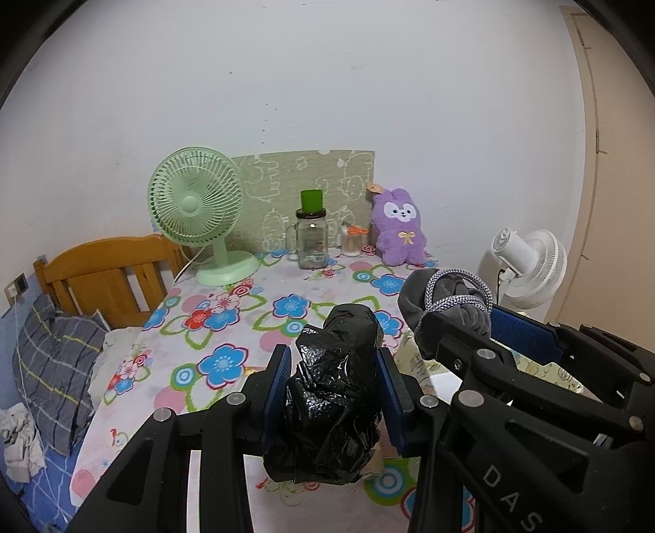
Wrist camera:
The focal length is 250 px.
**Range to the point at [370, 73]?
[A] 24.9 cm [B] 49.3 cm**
[B]

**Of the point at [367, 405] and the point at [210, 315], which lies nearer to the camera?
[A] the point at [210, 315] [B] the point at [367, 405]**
[B]

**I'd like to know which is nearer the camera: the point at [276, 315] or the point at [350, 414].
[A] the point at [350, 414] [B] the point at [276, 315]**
[A]

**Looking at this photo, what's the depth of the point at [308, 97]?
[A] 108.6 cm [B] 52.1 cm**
[B]

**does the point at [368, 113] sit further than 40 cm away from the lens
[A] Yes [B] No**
[A]

